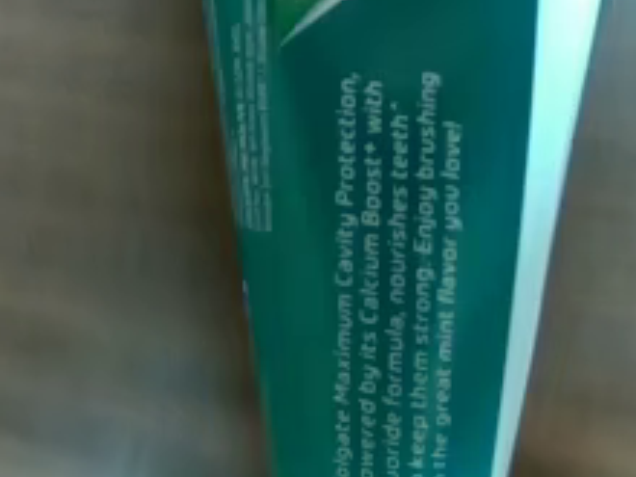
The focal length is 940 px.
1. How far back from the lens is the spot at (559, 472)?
89 mm
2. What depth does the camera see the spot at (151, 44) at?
82 mm
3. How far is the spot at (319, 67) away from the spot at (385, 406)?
25 mm
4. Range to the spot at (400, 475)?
70 mm
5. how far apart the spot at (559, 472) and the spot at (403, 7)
50 mm
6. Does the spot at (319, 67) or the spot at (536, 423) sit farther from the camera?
The spot at (536, 423)
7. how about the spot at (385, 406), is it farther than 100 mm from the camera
No
